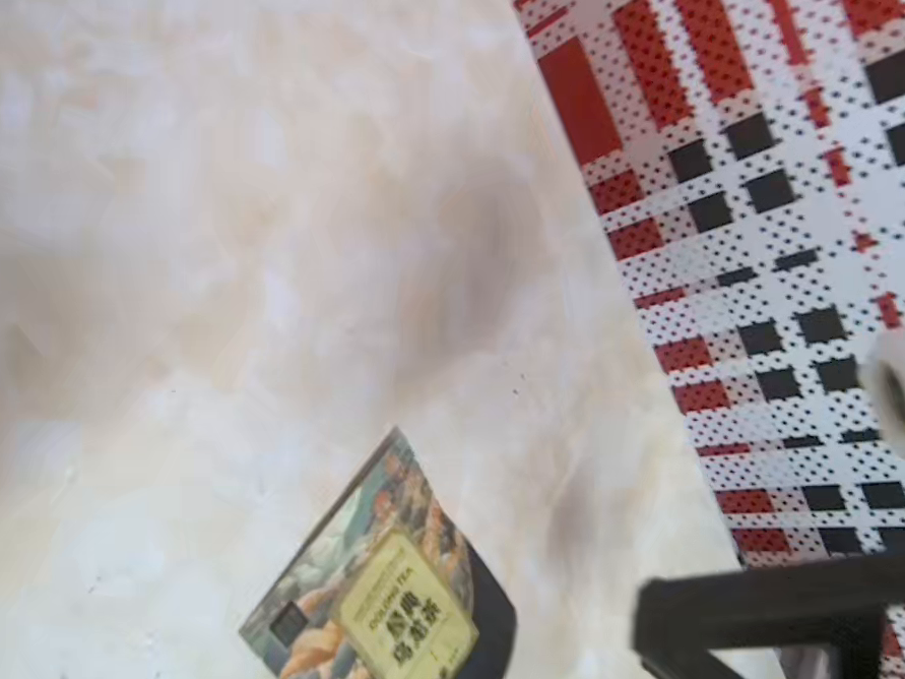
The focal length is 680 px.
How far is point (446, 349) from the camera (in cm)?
26.6
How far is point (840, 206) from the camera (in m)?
0.35
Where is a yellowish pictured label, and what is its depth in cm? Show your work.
Position in the image: (403, 620)
Endpoints: (358, 652), (447, 586)
Apparent size = √((447 − 358)² + (652 − 586)²) = 111 px
Physical size ≈ 3.9 cm
Depth = focal length × physical size ÷ apparent size = 680 × 3.9 ÷ 111 = 23.9 cm
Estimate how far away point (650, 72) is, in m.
0.38
